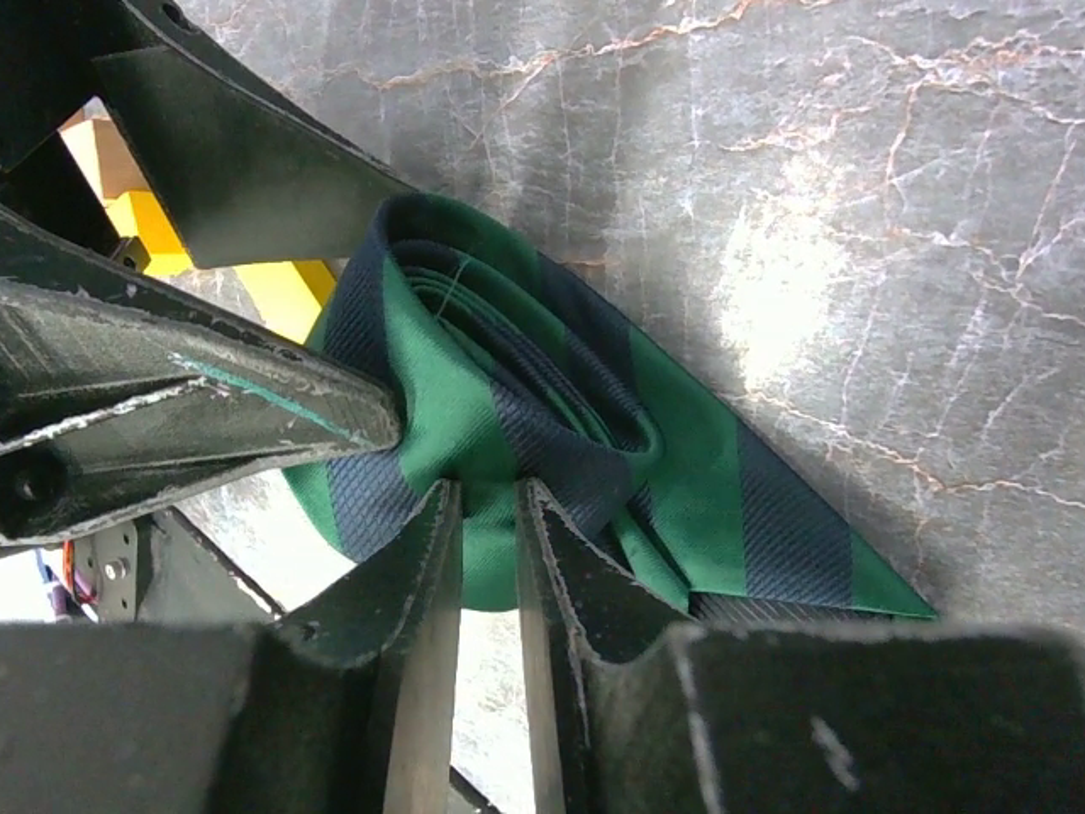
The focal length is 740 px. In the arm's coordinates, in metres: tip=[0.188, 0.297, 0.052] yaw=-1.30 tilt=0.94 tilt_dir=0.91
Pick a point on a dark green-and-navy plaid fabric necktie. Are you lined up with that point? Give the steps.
Dark green-and-navy plaid fabric necktie: pixel (543, 394)
Spot straight below the gripper: (488, 491)
Offset right in the picture ~ 0.007 m
Offset up in the picture ~ 0.020 m
Picture right, in the arm's axes = (cos(yaw), sin(yaw)) = (cos(-1.30), sin(-1.30)) = (0.267, -0.964)
Picture up, in the arm's axes = (-sin(yaw), cos(yaw)) = (0.964, 0.267)
Move = offset right * picture right + offset up * picture up = 0.007 * (0.267, -0.964) + 0.020 * (0.964, 0.267) = (0.021, -0.001) m
Goal = tip + move = (0.188, 0.297) + (0.021, -0.001) = (0.209, 0.296) m
Length of the move = sqrt(0.021**2 + (-0.001)**2) = 0.021 m
Lined up (within 0.02 m)? 0.021 >= 0.02, so no
